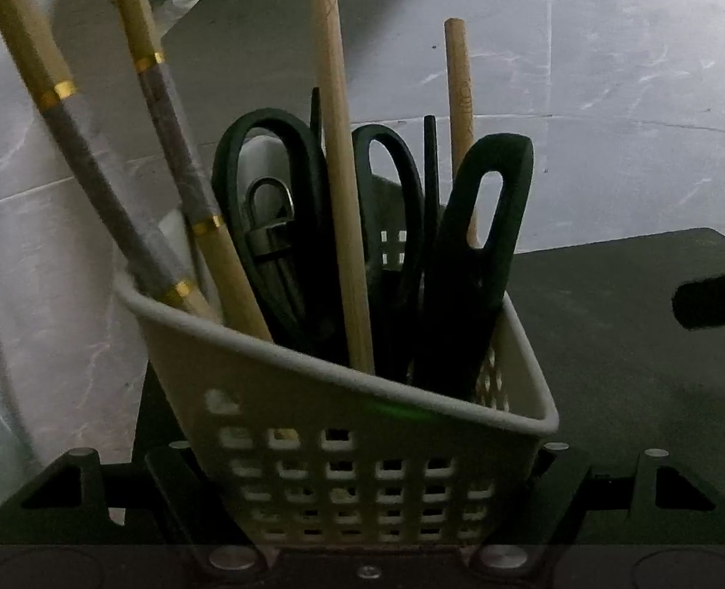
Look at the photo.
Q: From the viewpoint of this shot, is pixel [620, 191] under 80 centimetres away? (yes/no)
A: Yes.
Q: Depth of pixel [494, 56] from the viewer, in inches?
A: 13.9 inches.
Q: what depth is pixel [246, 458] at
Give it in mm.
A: 86 millimetres.
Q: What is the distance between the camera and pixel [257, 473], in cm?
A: 8.8 centimetres.
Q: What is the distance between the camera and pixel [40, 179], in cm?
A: 30.4 centimetres.
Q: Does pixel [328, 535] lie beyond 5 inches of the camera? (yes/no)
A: No.
